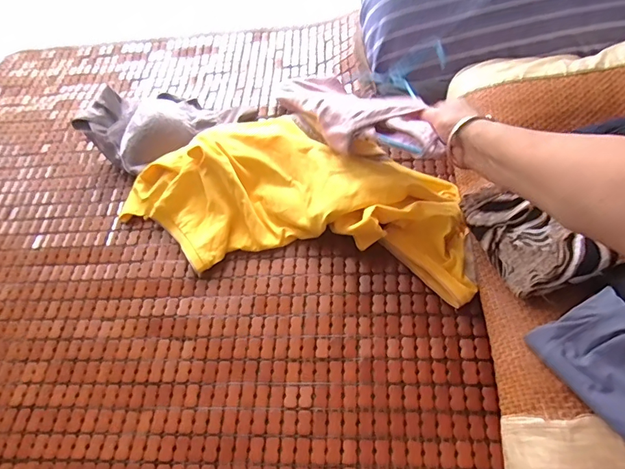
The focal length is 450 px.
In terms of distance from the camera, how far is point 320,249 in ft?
2.138

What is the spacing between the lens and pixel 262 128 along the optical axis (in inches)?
27.97

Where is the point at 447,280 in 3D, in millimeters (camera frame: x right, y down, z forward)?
(174, 59, 588)

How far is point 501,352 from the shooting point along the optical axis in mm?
511

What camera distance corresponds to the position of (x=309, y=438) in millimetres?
518

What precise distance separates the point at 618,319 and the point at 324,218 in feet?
1.148

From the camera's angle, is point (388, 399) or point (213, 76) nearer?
point (388, 399)

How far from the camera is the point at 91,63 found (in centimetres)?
95.4

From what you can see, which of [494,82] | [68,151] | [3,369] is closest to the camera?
[3,369]

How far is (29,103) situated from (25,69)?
123 millimetres

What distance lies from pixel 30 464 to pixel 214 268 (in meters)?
0.316

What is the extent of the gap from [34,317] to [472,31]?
78.9cm

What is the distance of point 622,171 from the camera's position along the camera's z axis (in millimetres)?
341

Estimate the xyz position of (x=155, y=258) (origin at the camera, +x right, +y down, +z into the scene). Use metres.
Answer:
(-0.234, 0.036, 0.669)

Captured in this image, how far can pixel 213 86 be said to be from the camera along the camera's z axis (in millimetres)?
884

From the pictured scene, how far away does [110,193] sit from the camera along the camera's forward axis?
75.1cm

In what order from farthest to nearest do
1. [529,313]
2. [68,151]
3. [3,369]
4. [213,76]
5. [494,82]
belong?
1. [213,76]
2. [68,151]
3. [494,82]
4. [3,369]
5. [529,313]

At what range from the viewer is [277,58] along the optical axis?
906 mm

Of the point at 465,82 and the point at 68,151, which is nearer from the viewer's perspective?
the point at 465,82

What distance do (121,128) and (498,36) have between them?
0.635m

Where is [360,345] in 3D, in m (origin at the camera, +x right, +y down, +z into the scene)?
(0.061, 0.140, 0.573)

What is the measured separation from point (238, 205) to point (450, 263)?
1.006 ft

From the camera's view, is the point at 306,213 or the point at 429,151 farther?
the point at 306,213
